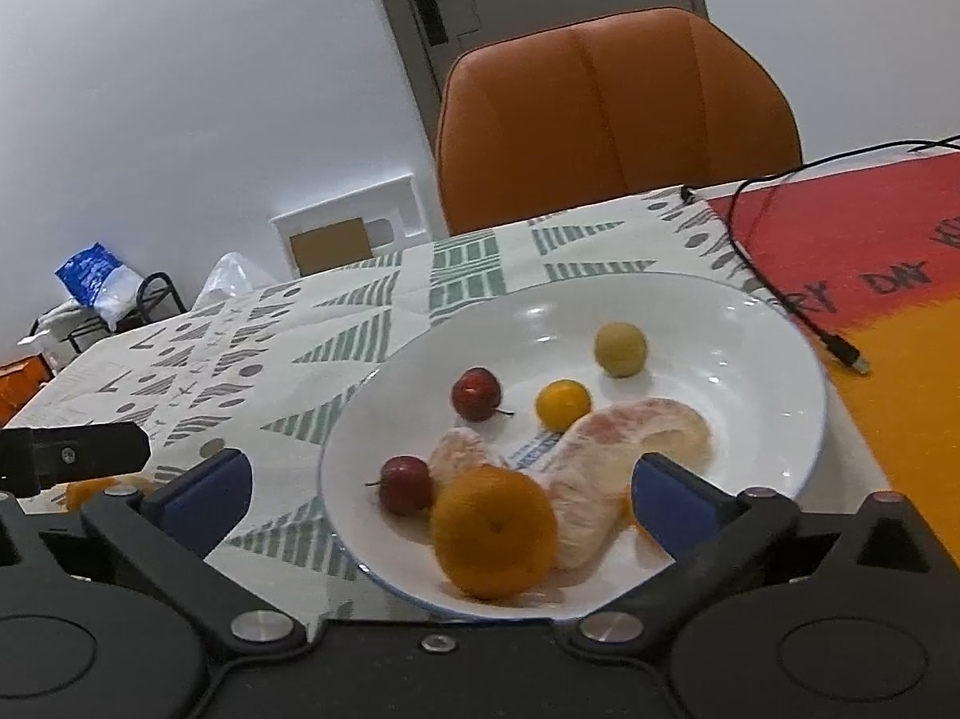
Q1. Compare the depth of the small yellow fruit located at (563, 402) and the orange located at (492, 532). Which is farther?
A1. In this photo, of the small yellow fruit located at (563, 402) and the orange located at (492, 532), the more distant one is the small yellow fruit.

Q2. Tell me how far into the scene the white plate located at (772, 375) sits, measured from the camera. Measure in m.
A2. The distance between the lens and the white plate located at (772, 375) is 0.218 m.

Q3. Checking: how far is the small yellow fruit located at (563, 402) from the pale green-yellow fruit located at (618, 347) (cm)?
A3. From the small yellow fruit located at (563, 402) to the pale green-yellow fruit located at (618, 347) it is 4.4 cm.

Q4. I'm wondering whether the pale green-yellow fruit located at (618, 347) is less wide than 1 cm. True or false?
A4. False

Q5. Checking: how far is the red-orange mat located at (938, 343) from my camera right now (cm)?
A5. Along the camera's viewing axis, the red-orange mat located at (938, 343) is 23.0 cm out.

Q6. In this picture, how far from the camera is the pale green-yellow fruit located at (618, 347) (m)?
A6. Looking through the camera, the pale green-yellow fruit located at (618, 347) is about 0.279 m away.

